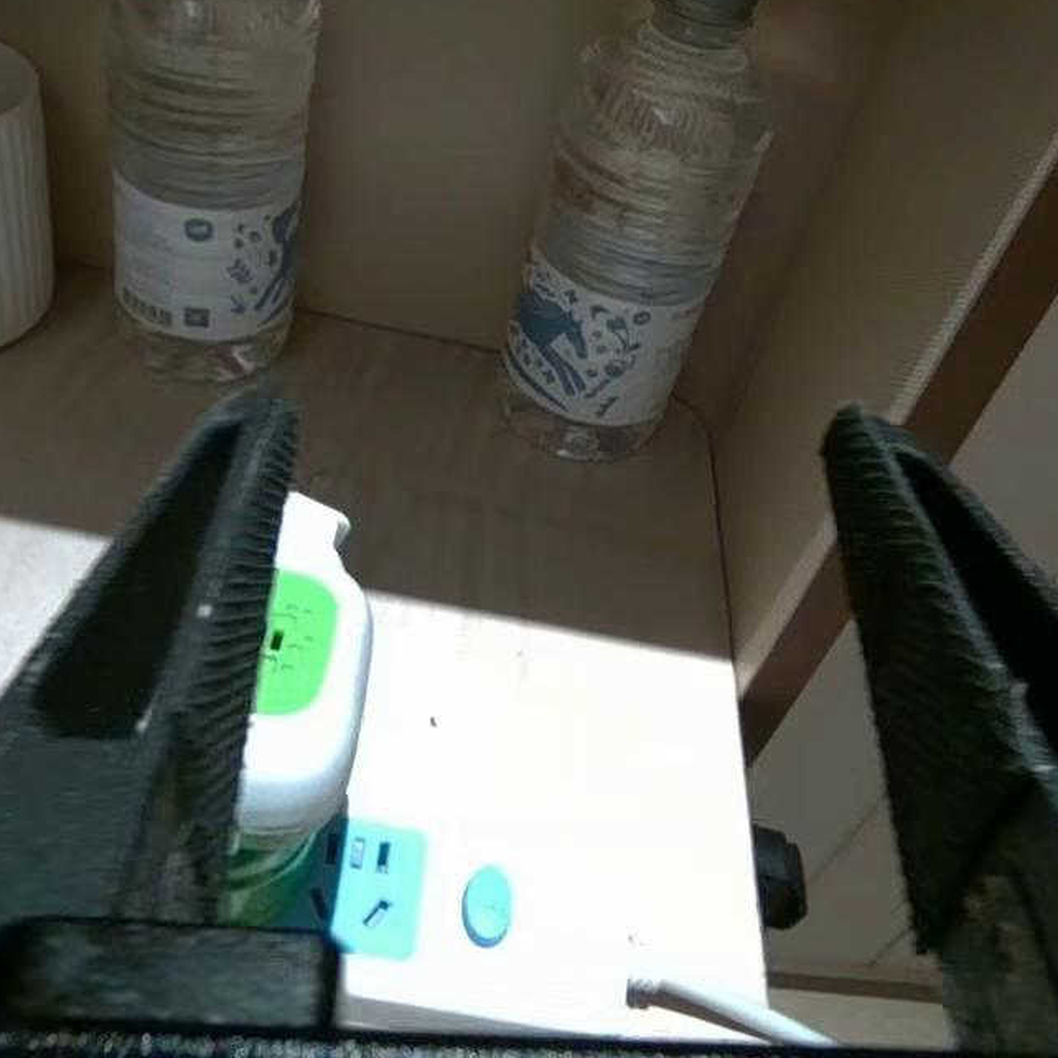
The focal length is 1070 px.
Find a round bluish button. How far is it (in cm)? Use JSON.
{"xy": [486, 905], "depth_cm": 27.2}
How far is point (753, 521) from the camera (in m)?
0.37
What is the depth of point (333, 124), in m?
0.40
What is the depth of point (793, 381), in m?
0.36
